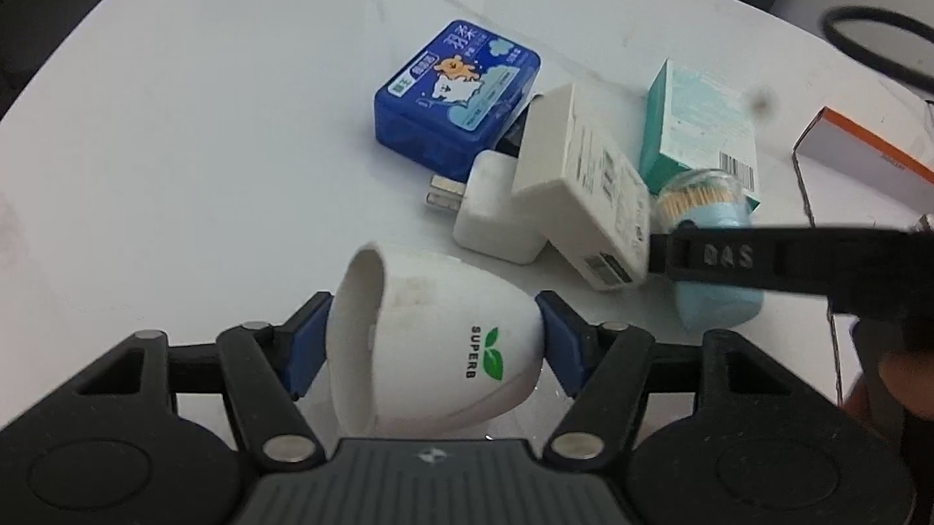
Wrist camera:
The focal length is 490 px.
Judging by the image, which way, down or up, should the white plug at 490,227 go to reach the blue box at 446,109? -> up
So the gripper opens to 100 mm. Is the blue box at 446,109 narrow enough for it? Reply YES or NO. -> YES
